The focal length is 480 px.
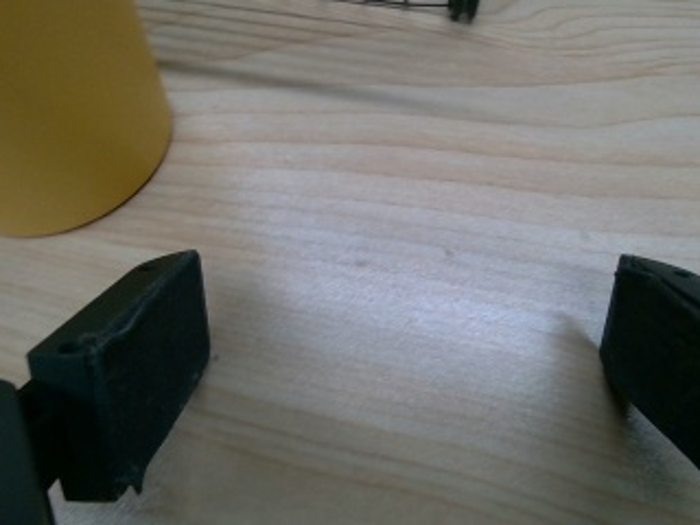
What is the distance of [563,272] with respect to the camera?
10.7cm

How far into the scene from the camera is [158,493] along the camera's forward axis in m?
0.090

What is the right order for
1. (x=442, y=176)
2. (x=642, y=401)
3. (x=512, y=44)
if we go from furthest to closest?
(x=512, y=44) → (x=442, y=176) → (x=642, y=401)

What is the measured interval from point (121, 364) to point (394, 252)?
6.3cm

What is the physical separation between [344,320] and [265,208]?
0.035 metres

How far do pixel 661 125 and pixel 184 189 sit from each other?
0.127 metres

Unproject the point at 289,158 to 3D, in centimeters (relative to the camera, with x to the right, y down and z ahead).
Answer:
(-1.5, -2.7, 12.3)

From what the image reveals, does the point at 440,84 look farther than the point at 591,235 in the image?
Yes

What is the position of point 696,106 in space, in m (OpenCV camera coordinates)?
(0.096, -0.043, 0.128)

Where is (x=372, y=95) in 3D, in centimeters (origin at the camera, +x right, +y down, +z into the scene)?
(0.7, -4.7, 13.2)

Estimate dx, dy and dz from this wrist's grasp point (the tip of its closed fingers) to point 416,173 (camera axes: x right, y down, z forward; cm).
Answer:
(0.5, -2.9, 0.8)

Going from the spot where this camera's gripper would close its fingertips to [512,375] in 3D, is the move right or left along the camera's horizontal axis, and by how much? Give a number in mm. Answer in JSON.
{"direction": "right", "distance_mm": 21}

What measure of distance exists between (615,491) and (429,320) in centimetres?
4.7

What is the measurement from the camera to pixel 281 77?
13.6 centimetres

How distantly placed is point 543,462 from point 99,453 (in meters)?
0.076

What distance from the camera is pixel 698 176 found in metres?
0.117

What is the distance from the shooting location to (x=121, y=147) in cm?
10.7

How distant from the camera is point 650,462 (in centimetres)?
8.9

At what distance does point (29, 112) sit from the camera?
8.6 centimetres

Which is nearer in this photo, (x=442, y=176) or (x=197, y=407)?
(x=197, y=407)

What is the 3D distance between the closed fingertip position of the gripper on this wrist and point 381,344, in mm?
17

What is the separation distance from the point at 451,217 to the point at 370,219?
0.019 metres

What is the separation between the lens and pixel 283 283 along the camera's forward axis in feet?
0.354

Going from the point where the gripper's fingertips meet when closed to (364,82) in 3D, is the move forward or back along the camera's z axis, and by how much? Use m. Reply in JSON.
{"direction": "forward", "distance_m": 0.023}

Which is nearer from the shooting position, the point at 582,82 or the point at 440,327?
the point at 440,327

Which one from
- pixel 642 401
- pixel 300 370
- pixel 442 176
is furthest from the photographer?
pixel 442 176

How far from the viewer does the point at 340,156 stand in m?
0.123
